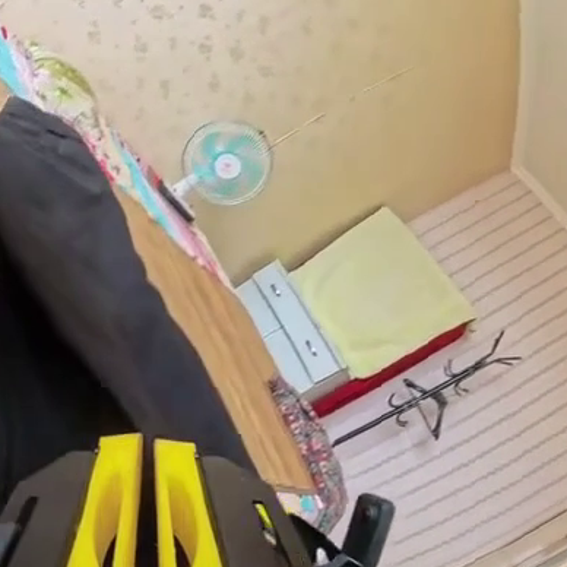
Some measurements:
(1) What's the distance from my viewpoint to pixel (342, 434)? Use feet.
Solution: 11.3
(2) pixel (387, 263) further from lens than pixel (309, 107)
Solution: yes
(3) Please report the distance between the lens and pixel (409, 307). Use feet.
Solution: 11.2
